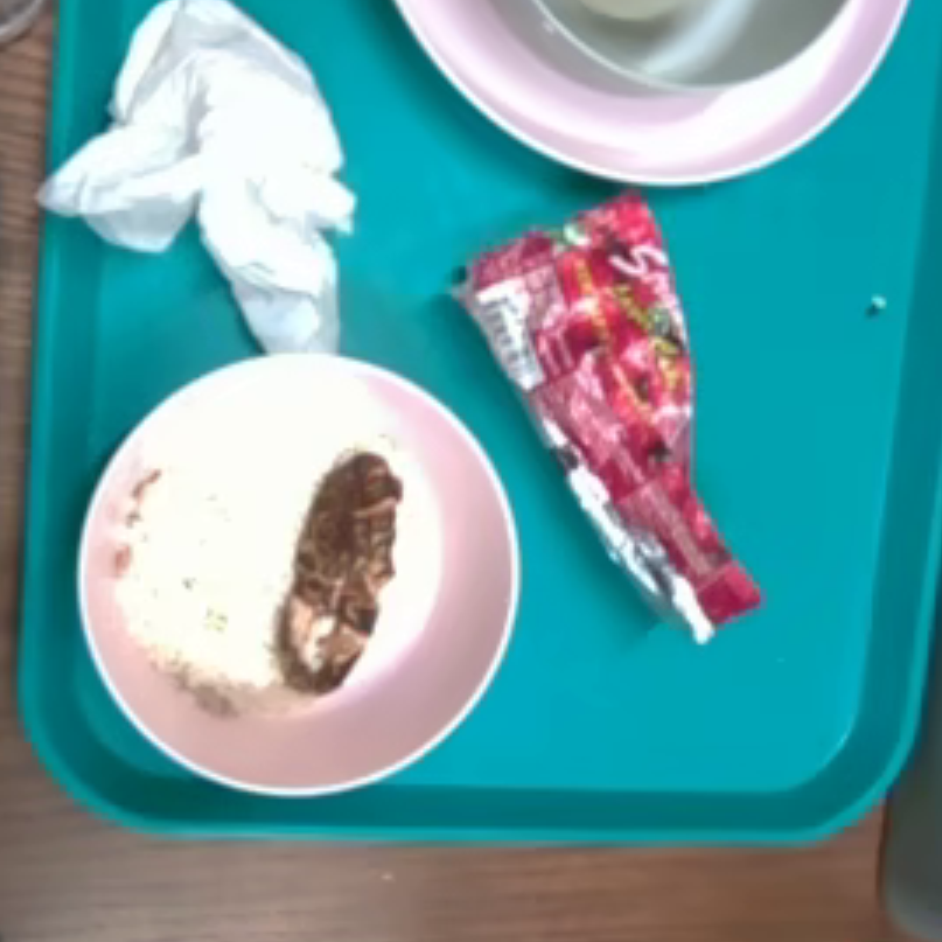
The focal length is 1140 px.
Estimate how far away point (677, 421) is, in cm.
35.0
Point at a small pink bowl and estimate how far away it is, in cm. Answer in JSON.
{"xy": [309, 751], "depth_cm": 33.1}
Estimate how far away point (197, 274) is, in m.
0.337
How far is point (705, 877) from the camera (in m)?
0.407
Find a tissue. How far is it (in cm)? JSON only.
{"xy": [218, 152], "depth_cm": 28.5}
